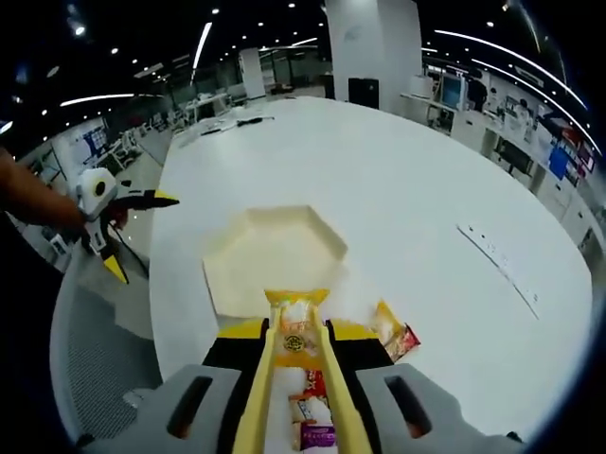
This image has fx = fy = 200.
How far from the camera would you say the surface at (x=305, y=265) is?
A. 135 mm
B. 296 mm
B
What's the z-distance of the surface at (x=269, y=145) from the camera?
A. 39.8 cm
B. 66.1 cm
B
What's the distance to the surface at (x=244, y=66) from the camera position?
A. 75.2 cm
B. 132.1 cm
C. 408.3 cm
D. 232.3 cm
C
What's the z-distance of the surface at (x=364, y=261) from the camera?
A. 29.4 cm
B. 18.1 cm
A
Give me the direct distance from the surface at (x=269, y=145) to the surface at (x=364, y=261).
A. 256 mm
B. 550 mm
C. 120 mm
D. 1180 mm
B
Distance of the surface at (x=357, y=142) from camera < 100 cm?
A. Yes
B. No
A
